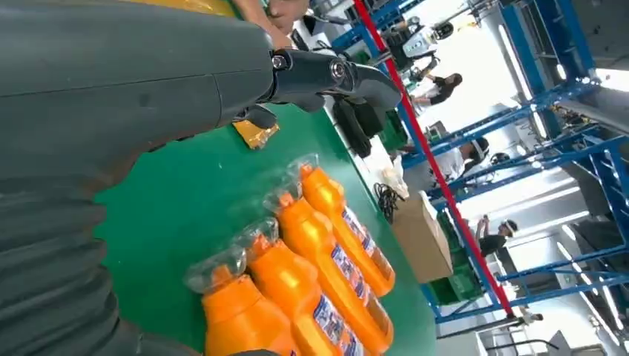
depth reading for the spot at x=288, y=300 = 34.6 centimetres
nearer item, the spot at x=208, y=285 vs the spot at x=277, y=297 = the spot at x=208, y=285
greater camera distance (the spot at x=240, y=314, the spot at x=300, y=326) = the spot at x=300, y=326
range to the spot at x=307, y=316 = 35.4 centimetres
